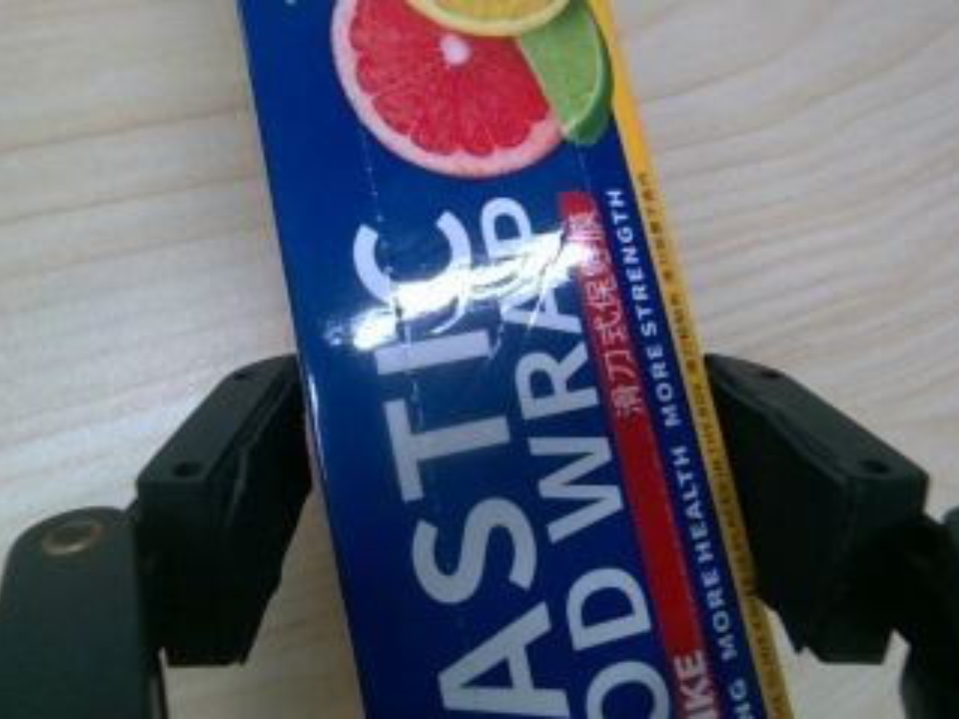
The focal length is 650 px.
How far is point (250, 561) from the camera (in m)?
0.074
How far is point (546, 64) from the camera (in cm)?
8.9
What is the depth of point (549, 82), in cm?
8.9
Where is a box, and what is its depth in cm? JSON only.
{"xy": [546, 561], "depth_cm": 7.9}
